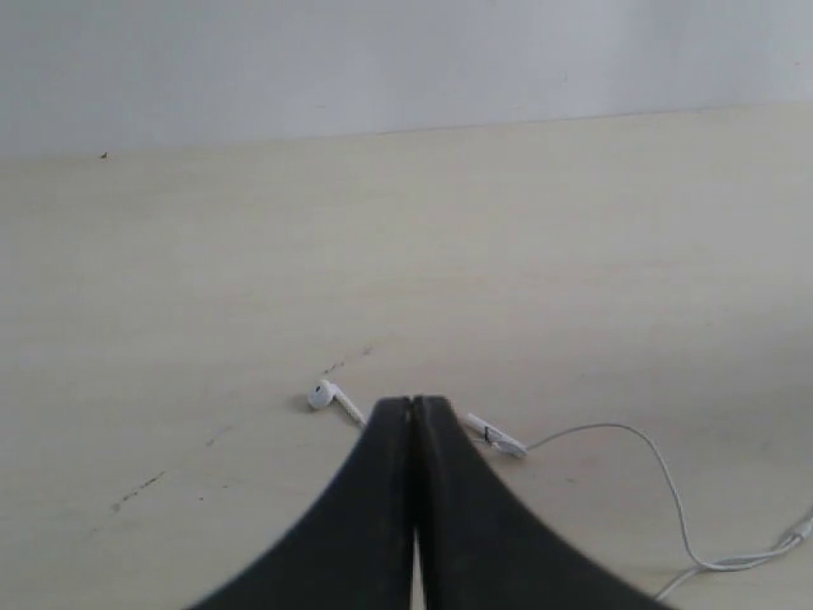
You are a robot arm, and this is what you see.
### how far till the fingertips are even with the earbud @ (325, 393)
213 mm

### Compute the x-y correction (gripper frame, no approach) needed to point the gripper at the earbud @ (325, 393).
47 mm to the left and 118 mm down

